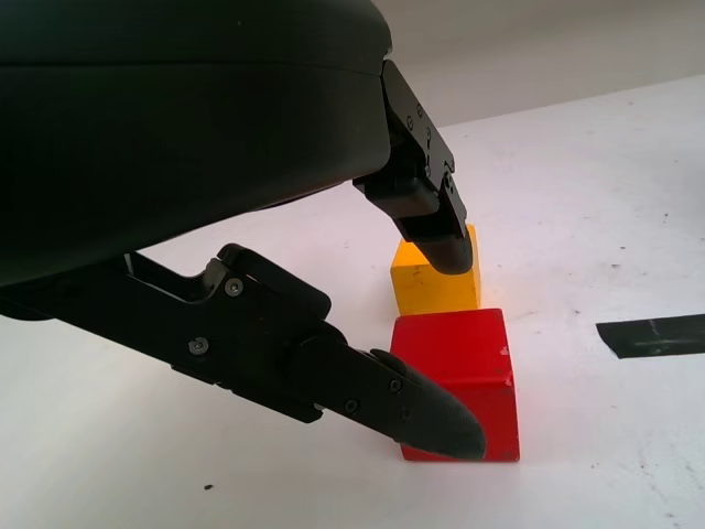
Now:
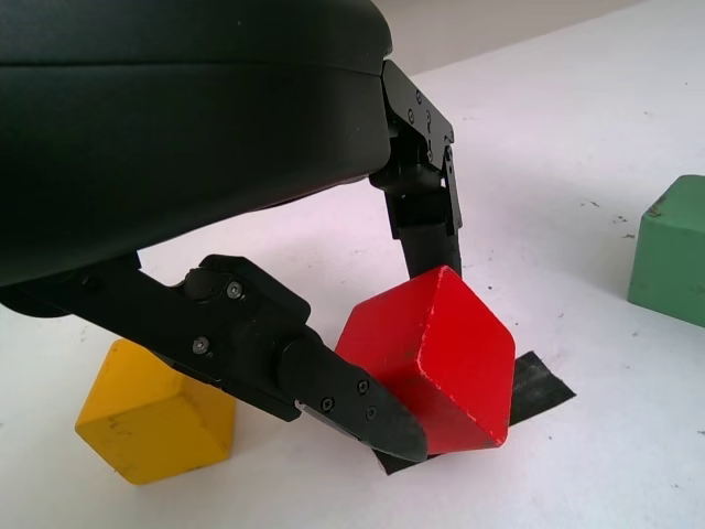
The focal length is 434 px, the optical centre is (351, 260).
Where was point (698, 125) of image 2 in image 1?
out of view
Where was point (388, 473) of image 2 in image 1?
[619, 358]
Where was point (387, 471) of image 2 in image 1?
[618, 357]
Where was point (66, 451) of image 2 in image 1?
[356, 307]
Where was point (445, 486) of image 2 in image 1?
[672, 375]
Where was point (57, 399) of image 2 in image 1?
[345, 280]
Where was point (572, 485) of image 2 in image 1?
out of view
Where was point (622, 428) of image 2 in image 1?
out of view
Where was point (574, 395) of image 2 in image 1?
out of view
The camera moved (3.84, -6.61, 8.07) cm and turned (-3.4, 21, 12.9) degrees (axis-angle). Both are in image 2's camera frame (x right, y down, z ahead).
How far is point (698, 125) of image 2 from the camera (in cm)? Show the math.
Same point in image 1: out of view, so can't triangulate
Depth by eye ≈ 29.2 cm
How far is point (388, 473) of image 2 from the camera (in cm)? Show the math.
Same point in image 1: (619, 358)
Lens distortion: small
Without the rotation = (619, 358) rotated by (3.4, -21, -12.9) degrees = (442, 283)
Parallax in y = 283 - 473 = -190 px
Pixels from centre = 283 - 260 = 23 px
Depth = (focal length * move down - pixels from centre * move ahead) / parallax = (434 * (-6.61) - 23 * 8.07) / (-190) = (-2868.74 - 185.61) / (-190) = -3054.35 / (-190) = 16.1 cm
